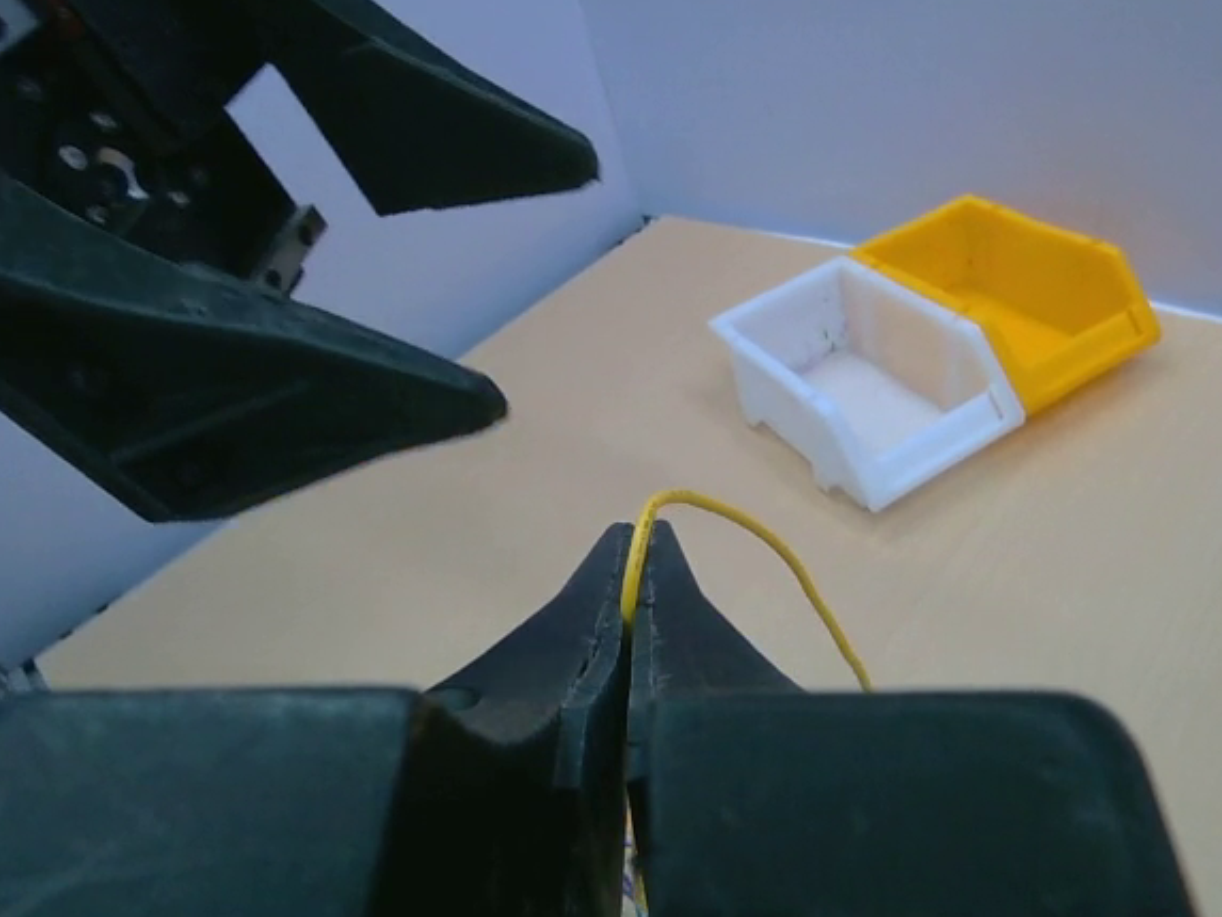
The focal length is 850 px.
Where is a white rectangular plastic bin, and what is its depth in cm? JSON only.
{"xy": [886, 384], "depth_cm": 62.2}
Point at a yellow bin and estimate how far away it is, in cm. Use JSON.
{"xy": [1060, 308], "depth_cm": 61.0}
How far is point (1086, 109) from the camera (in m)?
0.578
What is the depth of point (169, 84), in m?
0.201
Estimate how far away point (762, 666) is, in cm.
8.4
